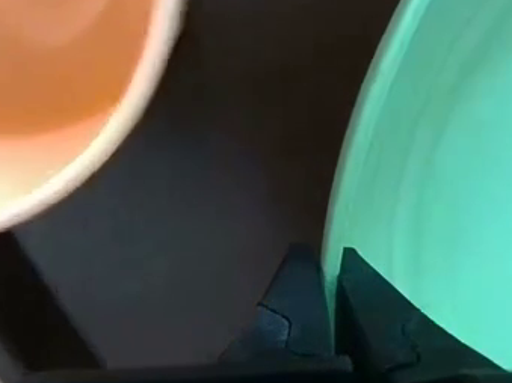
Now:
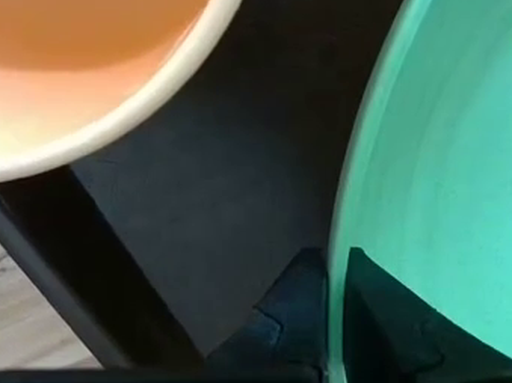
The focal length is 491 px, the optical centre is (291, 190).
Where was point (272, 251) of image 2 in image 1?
[208, 304]
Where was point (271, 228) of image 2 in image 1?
[206, 282]
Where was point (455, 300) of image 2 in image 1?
hidden
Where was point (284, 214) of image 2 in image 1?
[219, 269]
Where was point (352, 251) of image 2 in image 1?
on the gripper
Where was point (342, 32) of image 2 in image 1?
[273, 102]
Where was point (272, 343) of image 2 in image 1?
on the gripper
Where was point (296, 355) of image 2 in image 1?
on the gripper
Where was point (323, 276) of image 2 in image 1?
on the gripper
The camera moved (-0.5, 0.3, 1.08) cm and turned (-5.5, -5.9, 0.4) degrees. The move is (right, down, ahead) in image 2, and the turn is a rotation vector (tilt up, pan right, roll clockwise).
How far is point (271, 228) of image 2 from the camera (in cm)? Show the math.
Same point in image 1: (206, 282)
Lens distortion: small
With the camera's turn undone = (206, 282) rotated by (5.5, 5.9, -0.4) degrees = (259, 233)
Disparity in x = 259 - 271 = -12 px
Pixels from centre = 259 - 291 = -32 px
Depth = (focal length * move right - pixels from centre * move ahead) / disparity = (491 * (-0.5) - (-32) * 1.08) / (-12) = (-245.5 - (-34.56)) / (-12) = -210.94 / (-12) = 17.6 cm
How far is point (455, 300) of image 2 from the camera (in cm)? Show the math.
Same point in image 1: hidden, so can't triangulate
Estimated depth: about 14.1 cm
